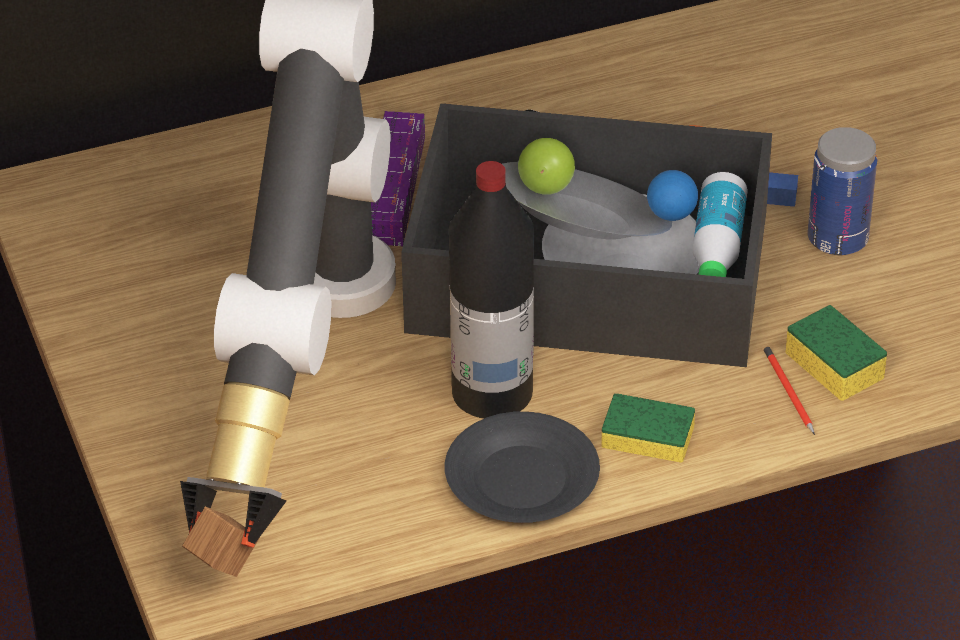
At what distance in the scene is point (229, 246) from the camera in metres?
3.381

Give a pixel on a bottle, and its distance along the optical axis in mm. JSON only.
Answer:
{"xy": [491, 298], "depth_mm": 3052}

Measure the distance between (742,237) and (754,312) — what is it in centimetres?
12.4

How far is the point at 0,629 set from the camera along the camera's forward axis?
4208 millimetres

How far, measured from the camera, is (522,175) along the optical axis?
3.297m

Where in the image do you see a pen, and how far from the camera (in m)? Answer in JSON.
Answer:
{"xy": [789, 389], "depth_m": 3.190}

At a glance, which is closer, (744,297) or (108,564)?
(744,297)

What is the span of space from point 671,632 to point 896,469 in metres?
0.477

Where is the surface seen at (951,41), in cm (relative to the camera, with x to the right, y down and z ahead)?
(58.3, -34.5, 365.2)

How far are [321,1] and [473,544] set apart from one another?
0.577 m

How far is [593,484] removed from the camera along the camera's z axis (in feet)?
10.074

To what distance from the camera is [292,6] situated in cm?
299.4

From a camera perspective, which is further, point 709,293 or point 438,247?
point 438,247

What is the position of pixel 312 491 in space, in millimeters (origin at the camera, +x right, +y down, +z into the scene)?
(-176, 180, 3094)

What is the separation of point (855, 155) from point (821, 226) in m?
0.104

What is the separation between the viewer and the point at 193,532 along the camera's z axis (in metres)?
2.924

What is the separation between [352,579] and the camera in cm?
300.3

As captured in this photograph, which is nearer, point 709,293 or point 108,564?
point 709,293

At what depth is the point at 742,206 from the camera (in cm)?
329.0
